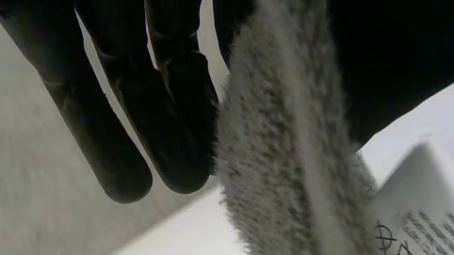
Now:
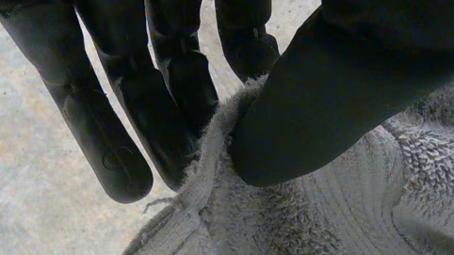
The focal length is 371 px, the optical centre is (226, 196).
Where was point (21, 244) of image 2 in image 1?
out of view
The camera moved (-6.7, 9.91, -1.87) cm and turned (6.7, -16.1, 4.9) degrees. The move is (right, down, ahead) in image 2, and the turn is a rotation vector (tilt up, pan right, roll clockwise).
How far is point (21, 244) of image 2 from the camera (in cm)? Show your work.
Same point in image 1: out of view, so can't triangulate
Depth ~ 63.4 cm
